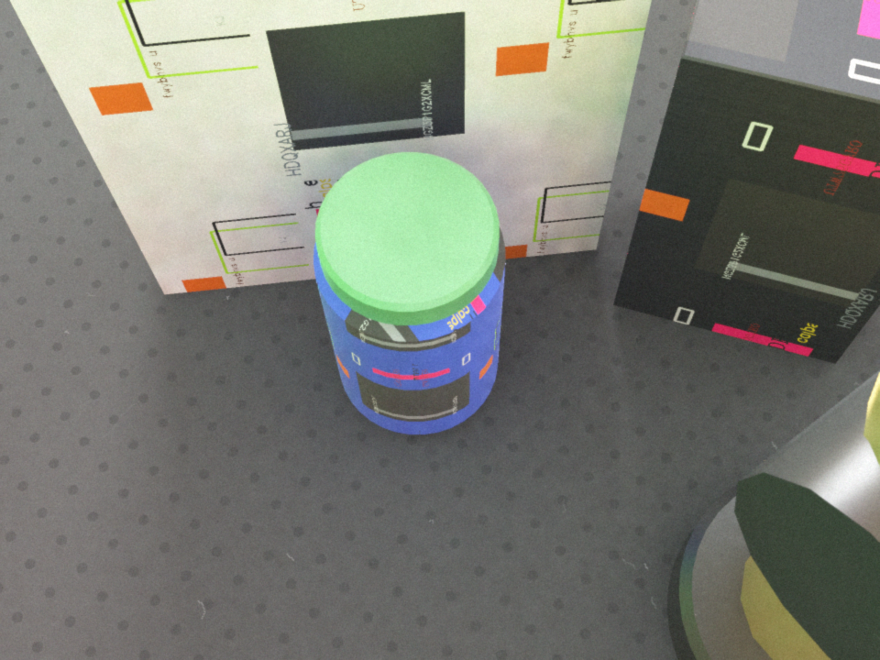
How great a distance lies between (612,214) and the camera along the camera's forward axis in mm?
528

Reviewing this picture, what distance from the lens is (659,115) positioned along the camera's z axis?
21.72 inches

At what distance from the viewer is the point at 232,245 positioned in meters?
0.480

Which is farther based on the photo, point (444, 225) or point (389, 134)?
point (389, 134)

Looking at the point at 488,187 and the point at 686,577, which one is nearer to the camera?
the point at 686,577

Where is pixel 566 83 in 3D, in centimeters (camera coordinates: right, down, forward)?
(4.6, -8.9, 40.4)

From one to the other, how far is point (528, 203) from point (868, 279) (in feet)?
0.458

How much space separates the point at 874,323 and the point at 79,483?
0.356 metres

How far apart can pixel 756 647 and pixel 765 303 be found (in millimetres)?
141

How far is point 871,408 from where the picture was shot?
0.277 m

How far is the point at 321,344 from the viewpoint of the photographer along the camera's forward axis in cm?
50.2

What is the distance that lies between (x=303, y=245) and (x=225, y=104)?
10.4cm

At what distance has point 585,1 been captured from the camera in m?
0.365

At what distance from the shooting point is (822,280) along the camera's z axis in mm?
437

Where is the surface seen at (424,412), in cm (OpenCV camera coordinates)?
(-0.6, 3.3, 45.3)

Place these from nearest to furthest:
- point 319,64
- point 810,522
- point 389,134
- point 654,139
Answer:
1. point 810,522
2. point 319,64
3. point 389,134
4. point 654,139

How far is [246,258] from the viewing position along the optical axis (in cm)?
49.1
